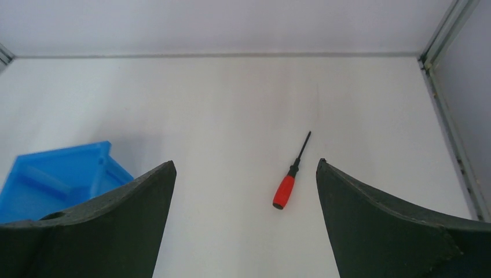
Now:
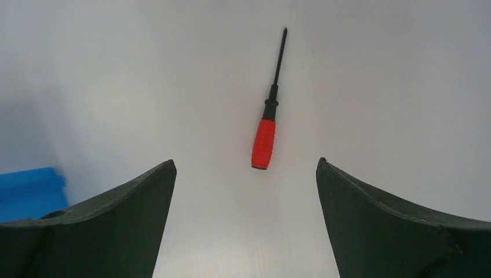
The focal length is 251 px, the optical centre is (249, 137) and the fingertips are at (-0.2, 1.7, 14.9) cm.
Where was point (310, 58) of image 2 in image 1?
[323, 149]
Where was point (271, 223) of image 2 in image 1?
[278, 254]
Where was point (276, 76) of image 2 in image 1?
[300, 154]
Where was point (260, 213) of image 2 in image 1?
[271, 243]
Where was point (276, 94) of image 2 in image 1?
[298, 163]
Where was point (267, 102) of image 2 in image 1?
[291, 167]
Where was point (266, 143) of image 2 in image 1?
[286, 189]
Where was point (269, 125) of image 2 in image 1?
[290, 179]
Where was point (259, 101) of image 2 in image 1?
[286, 167]
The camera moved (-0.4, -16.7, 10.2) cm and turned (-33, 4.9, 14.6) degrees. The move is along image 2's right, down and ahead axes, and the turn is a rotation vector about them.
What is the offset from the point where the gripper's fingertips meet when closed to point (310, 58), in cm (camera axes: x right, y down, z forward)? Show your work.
In image 1: (323, 149)
Lens distortion: small
Corrected for the turn = (323, 149) rotated by (33, -4.9, -14.6) degrees = (291, -27)
Parallax in y = -27 − 58 = -85 px
Pixels from centre = -27 − 137 = -164 px
Depth = (focal length × move down − pixels from centre × move ahead) ÷ parallax = (251 × (-16.7) − (-164) × 10.2) ÷ (-85) = (-4191.7 − (-1672.8)) ÷ (-85) = -2518.9 ÷ (-85) = 29.6 cm
Right of the camera = (x − centre x) × depth ÷ focal length = (310 − 249) × 29.6 ÷ 251 = 7.2 cm
Down from the camera = (y − centre y) × depth ÷ focal length = (58 − 137) × 29.6 ÷ 251 = -9.3 cm
From the fingertips = (right, down, depth) − fingertips = (7.2, -9.3, 29.6) − (-0.2, 1.7, 14.9) = (7.4, -11.0, 14.7) cm
Between the fingers? no
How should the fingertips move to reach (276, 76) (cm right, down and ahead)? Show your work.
In image 1: (300, 154)
Lens distortion: small
Corrected for the turn = (300, 154) rotated by (33, -4.9, -14.6) degrees = (266, -14)
Parallax in y = -14 − 76 = -90 px
Pixels from centre = -14 − 137 = -151 px
Depth = (focal length × move down − pixels from centre × move ahead) ÷ parallax = (251 × (-16.7) − (-151) × 10.2) ÷ (-90) = (-4191.7 − (-1540.2)) ÷ (-90) = -2651.5 ÷ (-90) = 29.5 cm
Right of the camera = (x − centre x) × depth ÷ focal length = (276 − 249) × 29.5 ÷ 251 = 3.2 cm
Down from the camera = (y − centre y) × depth ÷ focal length = (76 − 137) × 29.5 ÷ 251 = -7.2 cm
From the fingertips = (right, down, depth) − fingertips = (3.2, -7.2, 29.5) − (-0.2, 1.7, 14.9) = (3.4, -8.9, 14.6) cm
Between the fingers? no
